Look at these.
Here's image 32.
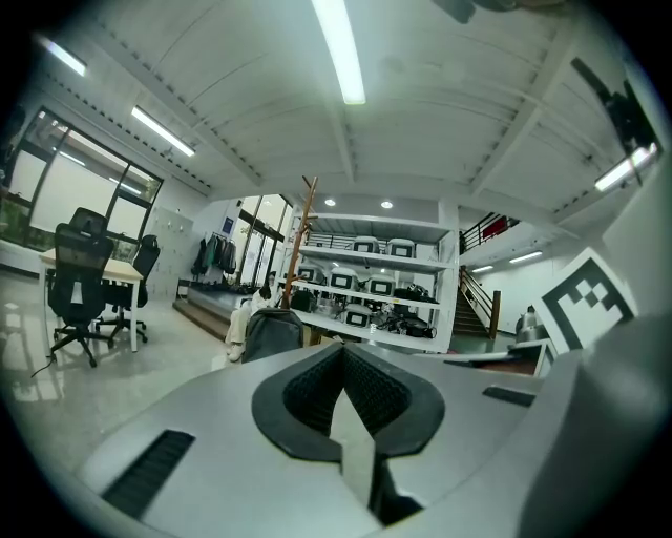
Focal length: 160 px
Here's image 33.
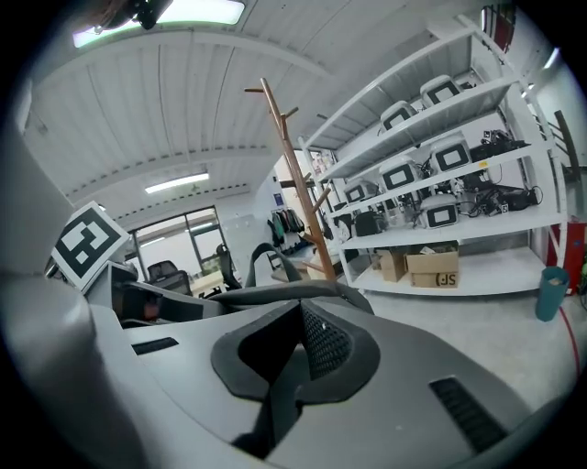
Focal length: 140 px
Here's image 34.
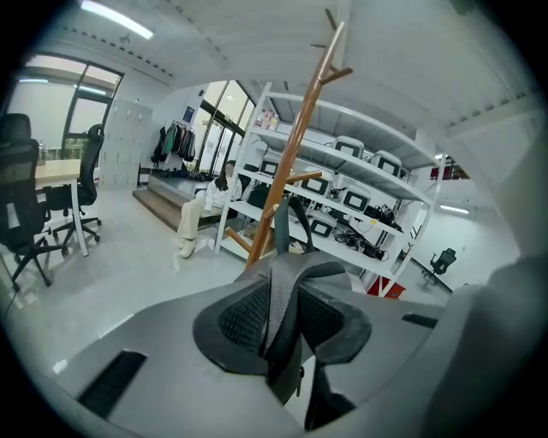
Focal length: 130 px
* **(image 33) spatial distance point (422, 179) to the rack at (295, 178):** 3.4 feet
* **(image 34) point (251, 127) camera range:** 3.5 feet
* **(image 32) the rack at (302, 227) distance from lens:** 2.9 feet
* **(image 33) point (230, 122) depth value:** 5.4 feet
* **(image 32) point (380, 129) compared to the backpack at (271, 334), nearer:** The backpack at (271, 334)
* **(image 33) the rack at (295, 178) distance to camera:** 1.5 feet
